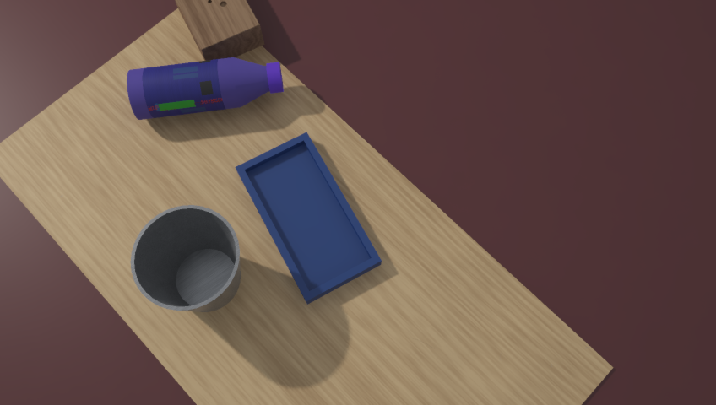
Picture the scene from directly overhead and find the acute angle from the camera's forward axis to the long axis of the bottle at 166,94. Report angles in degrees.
82°
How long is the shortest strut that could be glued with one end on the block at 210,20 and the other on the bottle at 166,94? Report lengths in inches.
0.4in
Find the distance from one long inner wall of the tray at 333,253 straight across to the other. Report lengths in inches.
2.6in
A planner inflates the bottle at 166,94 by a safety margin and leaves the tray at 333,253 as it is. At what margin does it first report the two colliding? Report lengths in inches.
1.9in
